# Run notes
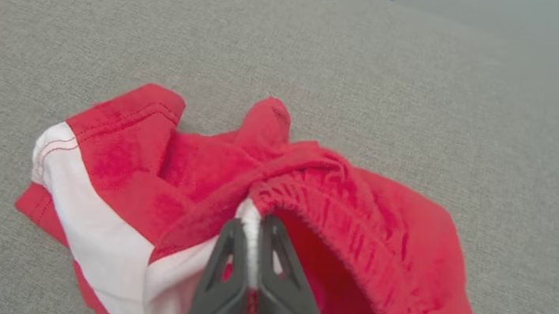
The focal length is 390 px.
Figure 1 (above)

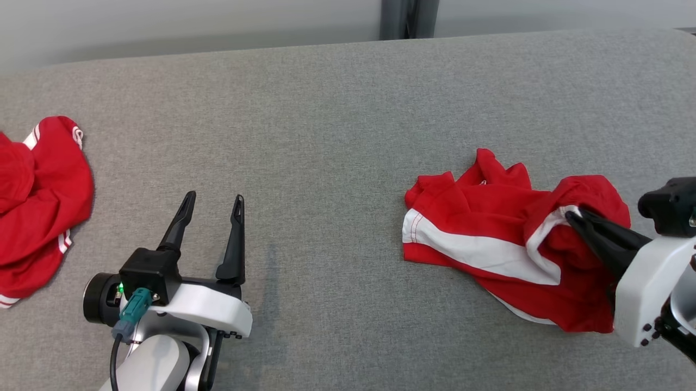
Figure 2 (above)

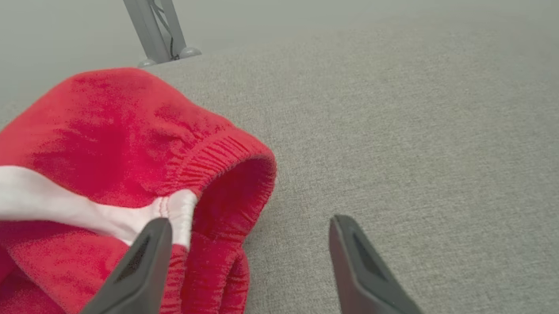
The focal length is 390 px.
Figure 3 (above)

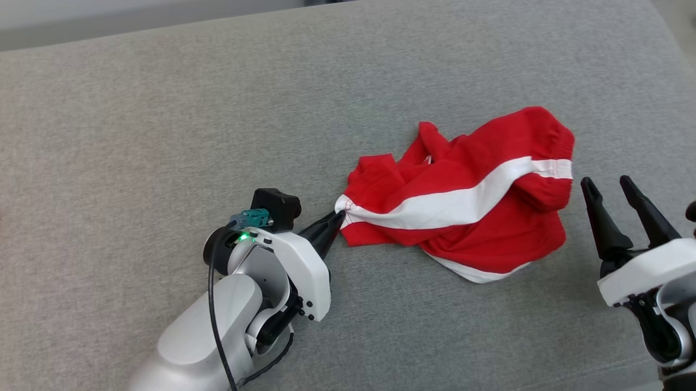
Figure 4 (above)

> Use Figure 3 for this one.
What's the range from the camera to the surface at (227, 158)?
Depth: 5.7 inches.
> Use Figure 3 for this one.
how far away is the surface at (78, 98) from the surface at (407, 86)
8.7 inches or so.
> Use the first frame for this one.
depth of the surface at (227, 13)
The depth is 13.1 inches.
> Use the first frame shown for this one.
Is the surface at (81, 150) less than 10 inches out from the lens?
yep
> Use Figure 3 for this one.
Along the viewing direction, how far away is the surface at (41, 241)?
4.7 inches.
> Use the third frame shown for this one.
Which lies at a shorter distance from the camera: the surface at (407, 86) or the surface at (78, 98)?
the surface at (78, 98)
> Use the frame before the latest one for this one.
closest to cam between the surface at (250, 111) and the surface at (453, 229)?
The surface at (453, 229) sits closer.
